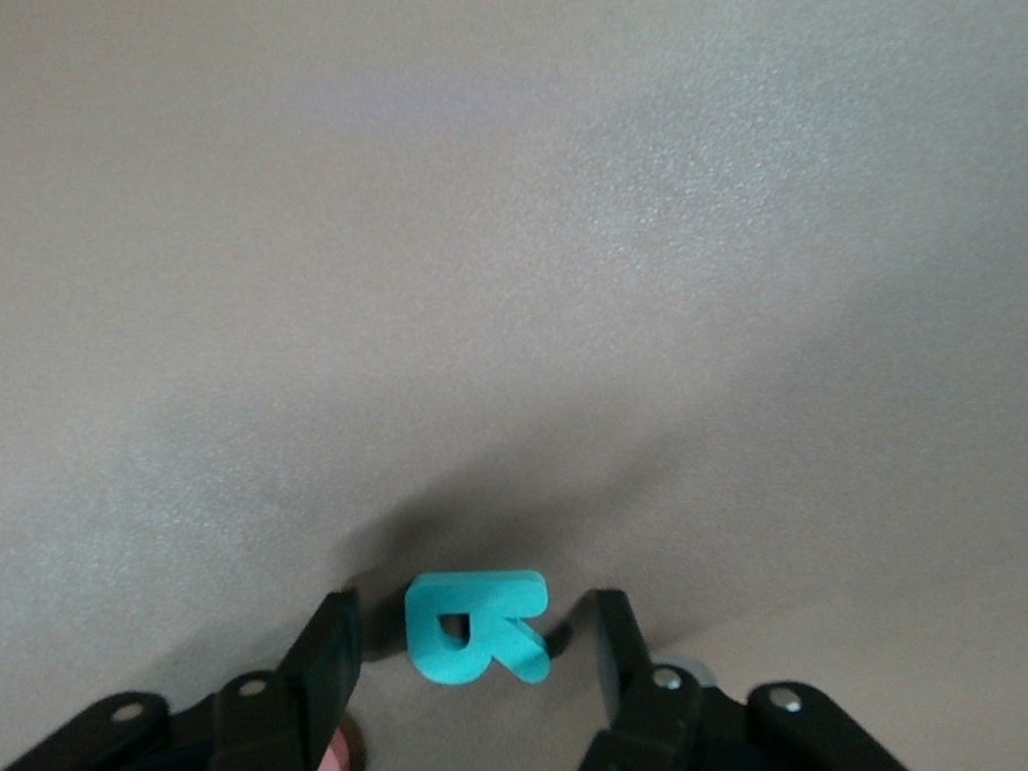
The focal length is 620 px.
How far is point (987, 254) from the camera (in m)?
0.15
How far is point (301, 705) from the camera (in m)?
0.12
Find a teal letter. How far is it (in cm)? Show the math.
Location: (493, 601)
Edge pixels: (407, 630), (528, 626)
Size in pixels = √((528 − 407)² + (630 − 626)²) = 121 px
Real size ≈ 2.9 cm
Depth = focal length × real size / size in pixels = 620 × 2.9 / 121 = 14.9 cm
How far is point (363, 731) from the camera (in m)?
0.16
